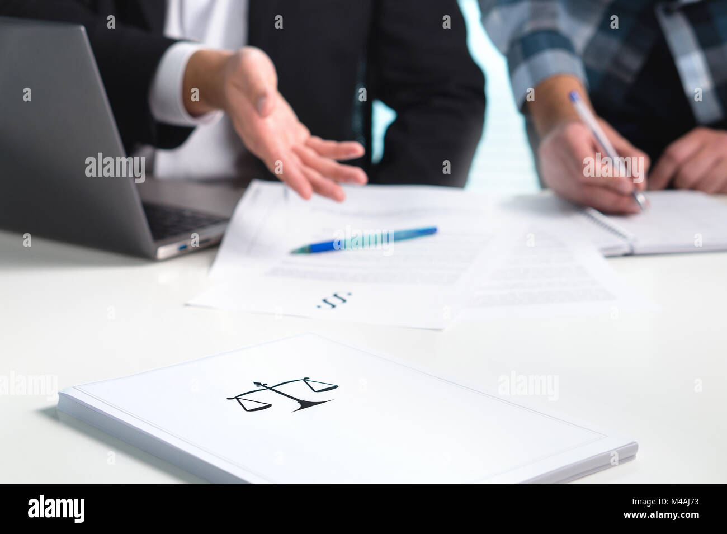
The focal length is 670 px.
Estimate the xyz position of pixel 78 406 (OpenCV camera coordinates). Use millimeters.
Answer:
(-142, 69, 334)

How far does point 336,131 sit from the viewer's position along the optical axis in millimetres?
1269

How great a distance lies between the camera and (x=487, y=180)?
296 cm

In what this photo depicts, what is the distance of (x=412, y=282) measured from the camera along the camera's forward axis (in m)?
0.57

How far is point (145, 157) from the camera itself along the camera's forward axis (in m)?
1.16

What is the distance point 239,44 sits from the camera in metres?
1.18

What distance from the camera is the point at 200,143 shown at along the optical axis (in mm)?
1170

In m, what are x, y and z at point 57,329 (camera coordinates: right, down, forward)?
(-0.21, 0.04, 0.47)

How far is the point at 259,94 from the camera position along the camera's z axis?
664 millimetres

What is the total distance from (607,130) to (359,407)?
2.69 ft

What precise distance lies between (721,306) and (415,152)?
686 millimetres

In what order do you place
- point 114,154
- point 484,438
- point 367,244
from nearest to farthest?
point 484,438, point 114,154, point 367,244

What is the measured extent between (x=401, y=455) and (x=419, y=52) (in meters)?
1.11

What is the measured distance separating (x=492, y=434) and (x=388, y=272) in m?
0.30

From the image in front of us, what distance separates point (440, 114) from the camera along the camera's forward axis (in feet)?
4.02

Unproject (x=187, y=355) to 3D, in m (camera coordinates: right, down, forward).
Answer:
(-0.11, 0.06, 0.42)

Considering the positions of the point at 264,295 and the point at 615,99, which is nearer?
the point at 264,295

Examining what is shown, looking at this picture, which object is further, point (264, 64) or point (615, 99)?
point (615, 99)

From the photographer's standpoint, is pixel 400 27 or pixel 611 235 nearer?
pixel 611 235

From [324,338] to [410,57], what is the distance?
0.96 meters

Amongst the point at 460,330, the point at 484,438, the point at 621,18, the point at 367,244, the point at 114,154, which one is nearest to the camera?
the point at 484,438

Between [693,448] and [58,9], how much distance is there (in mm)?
1008

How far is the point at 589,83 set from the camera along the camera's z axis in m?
1.21
